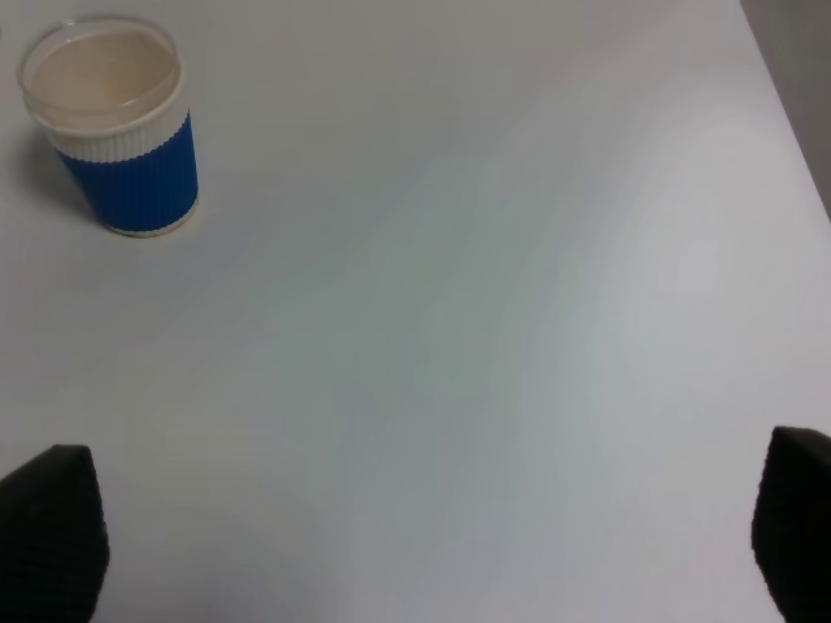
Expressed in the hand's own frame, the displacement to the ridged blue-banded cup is one hundred fifty-five millimetres to the left, thirty-four millimetres up and three hundred one millimetres forward.
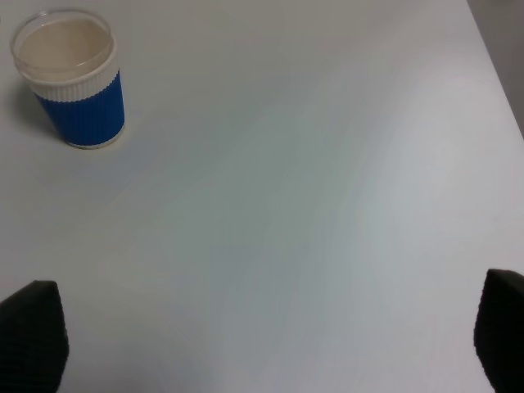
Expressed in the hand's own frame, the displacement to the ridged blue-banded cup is one hundred fifty-four millimetres to the left, thirty-six millimetres up and three hundred one millimetres forward.
